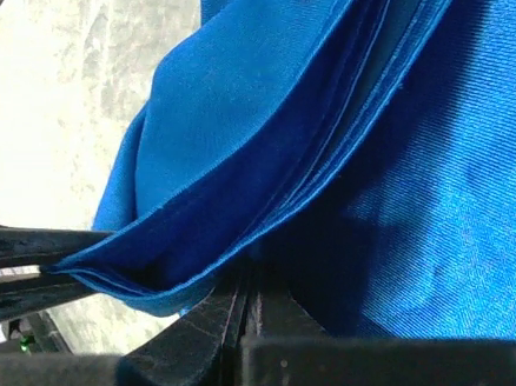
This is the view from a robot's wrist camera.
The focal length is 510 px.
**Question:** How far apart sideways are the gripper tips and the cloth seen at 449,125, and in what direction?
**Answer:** I need to move sideways to line up with the cloth seen at 449,125, and the move is 40 millimetres to the right.

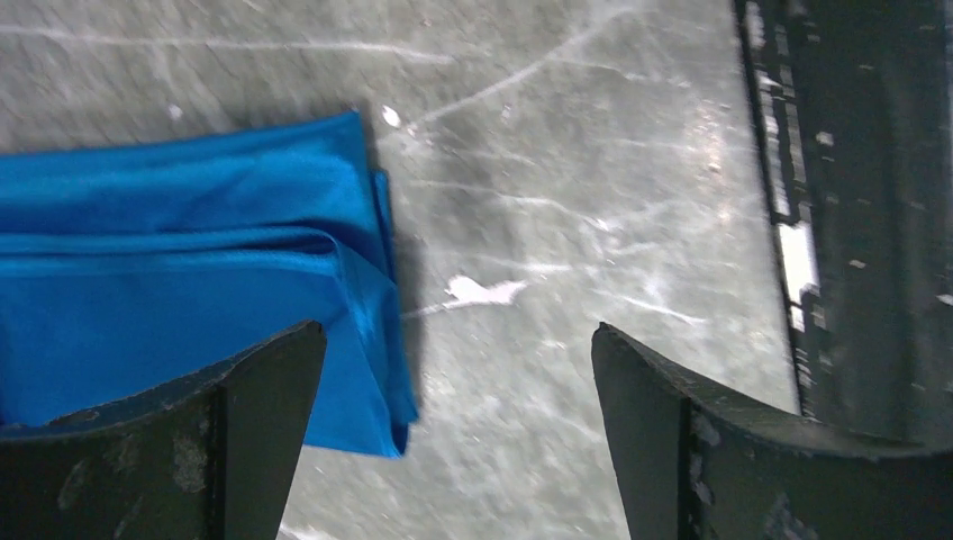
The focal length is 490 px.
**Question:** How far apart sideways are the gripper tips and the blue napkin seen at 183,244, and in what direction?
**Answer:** I need to move sideways to line up with the blue napkin seen at 183,244, and the move is 126 millimetres to the left.

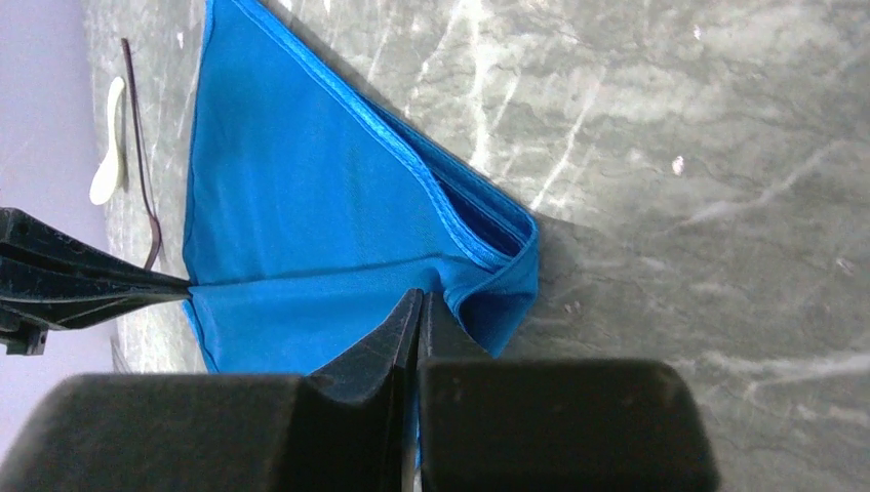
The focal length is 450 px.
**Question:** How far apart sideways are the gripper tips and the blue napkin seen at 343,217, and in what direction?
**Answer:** I need to move sideways to line up with the blue napkin seen at 343,217, and the move is 37 millimetres to the left.

